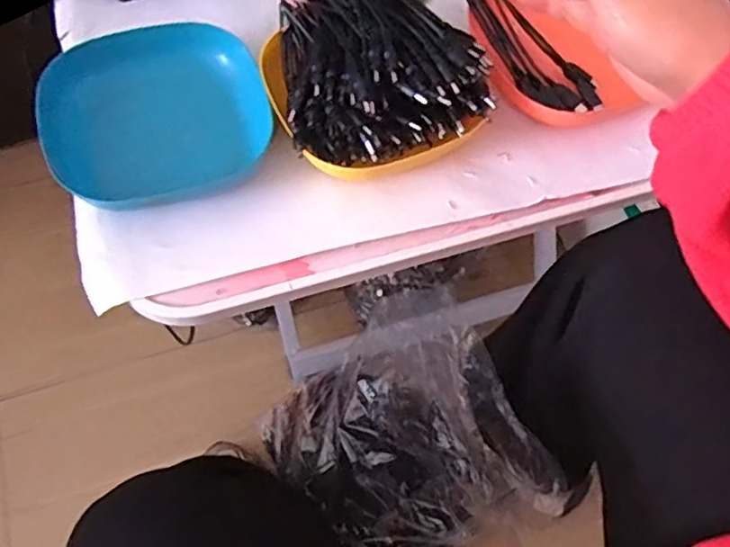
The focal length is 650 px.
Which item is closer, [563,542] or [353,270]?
[353,270]

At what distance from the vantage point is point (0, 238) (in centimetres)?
98.5

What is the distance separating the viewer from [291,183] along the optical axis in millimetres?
418

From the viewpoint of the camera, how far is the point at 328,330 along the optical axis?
881mm

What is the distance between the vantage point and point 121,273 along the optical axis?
38.8 centimetres

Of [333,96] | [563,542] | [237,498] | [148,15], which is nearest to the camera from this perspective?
[333,96]

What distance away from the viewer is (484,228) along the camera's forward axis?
1.375 ft

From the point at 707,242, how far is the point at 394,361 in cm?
38.9

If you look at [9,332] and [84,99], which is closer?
[84,99]

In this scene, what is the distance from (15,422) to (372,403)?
536mm

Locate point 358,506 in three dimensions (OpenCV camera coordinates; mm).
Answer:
(-7, 245, 681)

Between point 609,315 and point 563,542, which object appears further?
point 563,542

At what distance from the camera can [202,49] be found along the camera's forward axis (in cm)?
44.4

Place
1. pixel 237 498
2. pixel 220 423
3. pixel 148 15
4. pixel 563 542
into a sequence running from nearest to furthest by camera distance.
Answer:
pixel 237 498, pixel 148 15, pixel 563 542, pixel 220 423

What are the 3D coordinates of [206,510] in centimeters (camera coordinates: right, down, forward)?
(-10.2, 15.3, 42.0)

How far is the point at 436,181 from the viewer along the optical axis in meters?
0.426

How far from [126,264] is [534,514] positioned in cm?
63.1

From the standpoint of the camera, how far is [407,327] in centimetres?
74.1

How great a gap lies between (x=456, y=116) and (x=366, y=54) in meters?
0.070

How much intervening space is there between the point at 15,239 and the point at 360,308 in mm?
539

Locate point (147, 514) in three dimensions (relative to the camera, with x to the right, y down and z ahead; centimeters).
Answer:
(-13.2, 14.6, 39.4)

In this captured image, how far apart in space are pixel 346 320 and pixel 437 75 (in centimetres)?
55.4

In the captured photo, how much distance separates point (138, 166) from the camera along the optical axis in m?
0.409
